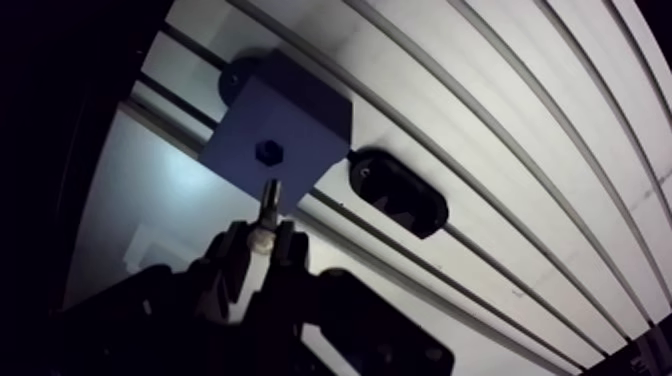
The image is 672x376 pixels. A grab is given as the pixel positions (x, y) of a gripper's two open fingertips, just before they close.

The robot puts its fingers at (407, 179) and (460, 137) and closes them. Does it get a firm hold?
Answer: No

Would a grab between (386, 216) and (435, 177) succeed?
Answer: Yes

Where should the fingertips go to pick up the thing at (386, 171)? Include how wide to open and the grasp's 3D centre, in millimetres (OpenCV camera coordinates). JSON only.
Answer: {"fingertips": [[384, 223], [429, 163]], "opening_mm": 72, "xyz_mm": [64, -3, 326]}

